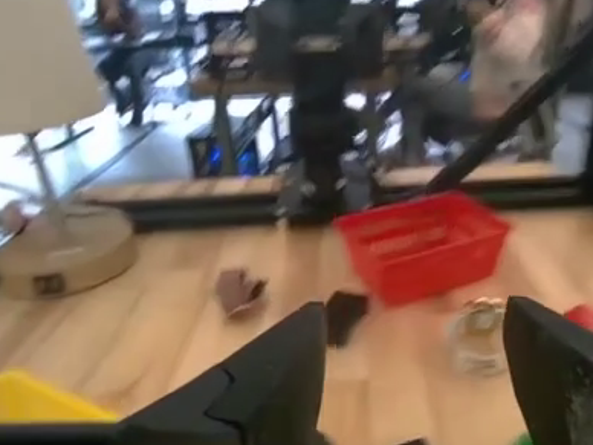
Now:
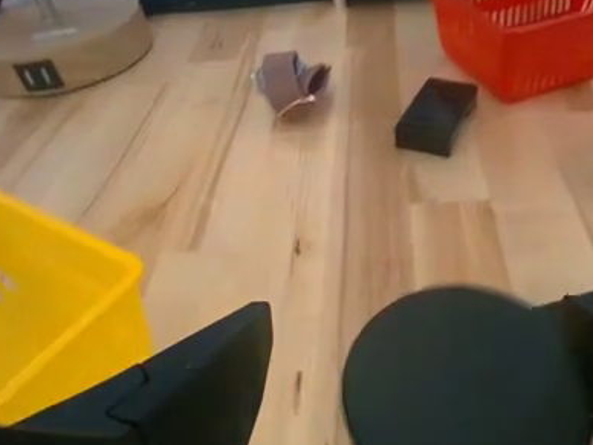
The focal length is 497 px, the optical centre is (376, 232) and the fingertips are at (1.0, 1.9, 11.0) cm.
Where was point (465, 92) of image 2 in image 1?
[359, 301]
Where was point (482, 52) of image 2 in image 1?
[372, 274]
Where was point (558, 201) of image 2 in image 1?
[414, 378]
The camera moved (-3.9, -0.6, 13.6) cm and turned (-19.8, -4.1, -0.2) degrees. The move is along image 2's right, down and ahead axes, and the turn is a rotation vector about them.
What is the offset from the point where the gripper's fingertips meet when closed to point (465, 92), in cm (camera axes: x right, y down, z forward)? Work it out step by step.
Same point in image 1: (359, 301)
Lens distortion: small
With the camera's turn undone = (359, 301) rotated by (19.8, 4.1, 0.2) degrees = (395, 127)
Shift in x = 395 - 465 = -70 px
Pixels from centre = 395 - 376 = 19 px
Depth = (focal length · move right - pixels from centre · move ahead) / shift = (497 · (-3.9) - 19 · 13.6) / (-70) = (-1938.3 - 258.4) / (-70) = -2196.7 / (-70) = 31.4 cm
Right of the camera = (x - centre x) · depth / focal length = (465 - 376) · 31.4 / 497 = 5.6 cm
Down from the camera = (y - centre y) · depth / focal length = (92 - 232) · 31.4 / 497 = -8.8 cm
From the fingertips = (right, down, depth) - fingertips = (5.6, -8.8, 31.4) - (1.0, 1.9, 11.0) = (4.6, -10.7, 20.4) cm
Would closing now pinch that exact spot? no
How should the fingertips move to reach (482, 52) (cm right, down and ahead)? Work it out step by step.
Same point in image 1: (372, 274)
Lens distortion: small
With the camera's turn undone = (372, 274) rotated by (19.8, 4.1, 0.2) degrees = (409, 99)
Shift in x = 409 - 482 = -73 px
Pixels from centre = 409 - 376 = 33 px
Depth = (focal length · move right - pixels from centre · move ahead) / shift = (497 · (-3.9) - 33 · 13.6) / (-73) = (-1938.3 - 448.8) / (-73) = -2387.1 / (-73) = 32.7 cm
Right of the camera = (x - centre x) · depth / focal length = (482 - 376) · 32.7 / 497 = 7.0 cm
Down from the camera = (y - centre y) · depth / focal length = (52 - 232) · 32.7 / 497 = -11.8 cm
From the fingertips = (right, down, depth) - fingertips = (7.0, -11.8, 32.7) - (1.0, 1.9, 11.0) = (6.0, -13.7, 21.7) cm
Would closing now pinch that exact spot? no
